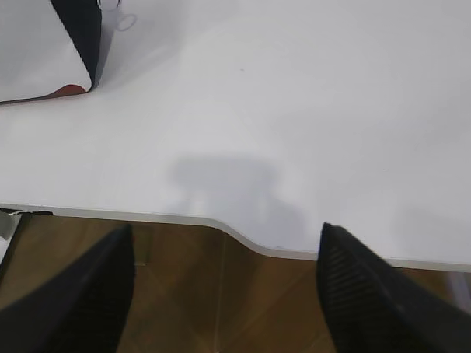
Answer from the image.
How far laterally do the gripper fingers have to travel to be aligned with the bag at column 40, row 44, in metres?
left 0.172 m
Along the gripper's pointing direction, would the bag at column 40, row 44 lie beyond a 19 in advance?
no
